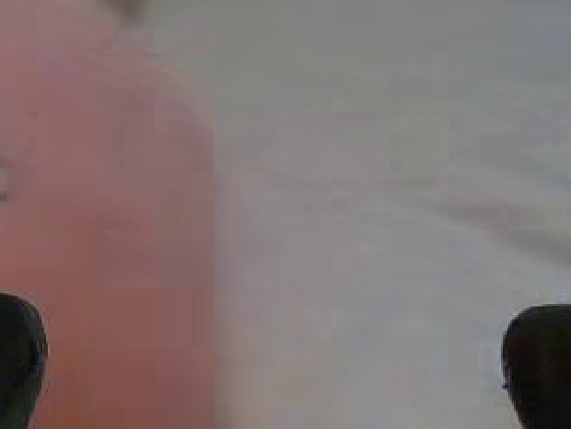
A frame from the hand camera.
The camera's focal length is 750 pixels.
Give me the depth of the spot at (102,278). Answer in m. 0.250 m.
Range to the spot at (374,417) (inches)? 13.3 in.
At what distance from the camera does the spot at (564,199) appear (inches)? 20.1 in.
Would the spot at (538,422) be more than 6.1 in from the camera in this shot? No.
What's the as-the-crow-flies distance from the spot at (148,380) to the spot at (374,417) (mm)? 130 mm.
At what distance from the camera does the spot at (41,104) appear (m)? 0.283 m.
